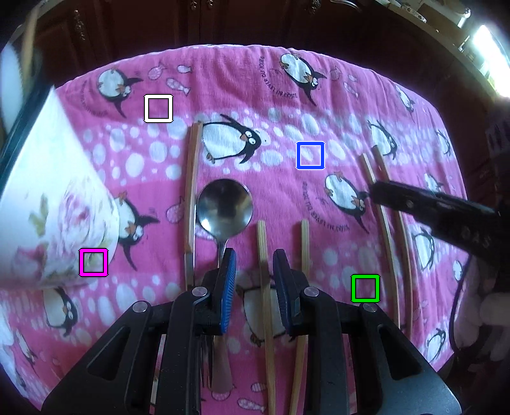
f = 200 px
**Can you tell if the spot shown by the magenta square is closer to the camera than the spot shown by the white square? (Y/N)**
Y.

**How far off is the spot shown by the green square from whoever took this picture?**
13.6 centimeters.

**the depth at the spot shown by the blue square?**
17.4 centimeters.

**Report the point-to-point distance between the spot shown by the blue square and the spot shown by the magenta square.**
19.7 centimeters.

